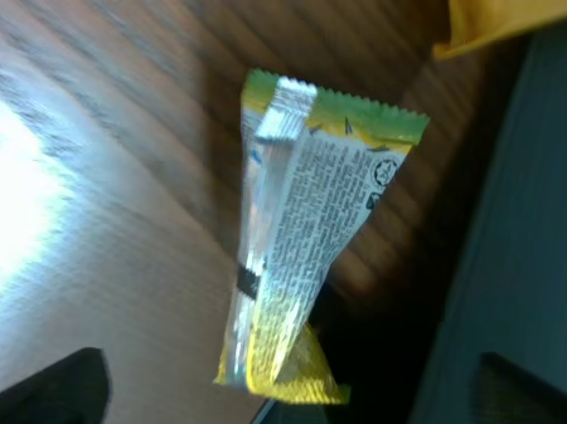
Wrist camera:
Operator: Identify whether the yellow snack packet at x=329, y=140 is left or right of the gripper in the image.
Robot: Right!
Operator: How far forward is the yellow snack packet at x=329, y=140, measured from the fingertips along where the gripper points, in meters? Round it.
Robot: 0.05 m ahead.
